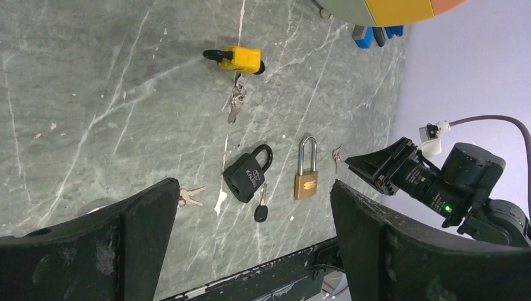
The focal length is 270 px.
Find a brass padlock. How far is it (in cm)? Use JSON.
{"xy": [305, 178], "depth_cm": 49.5}
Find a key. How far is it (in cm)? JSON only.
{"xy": [238, 97], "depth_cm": 37.5}
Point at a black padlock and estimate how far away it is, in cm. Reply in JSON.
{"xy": [244, 175], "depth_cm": 37.1}
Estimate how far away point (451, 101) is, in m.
0.740
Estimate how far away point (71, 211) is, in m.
0.258
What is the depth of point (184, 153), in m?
0.332
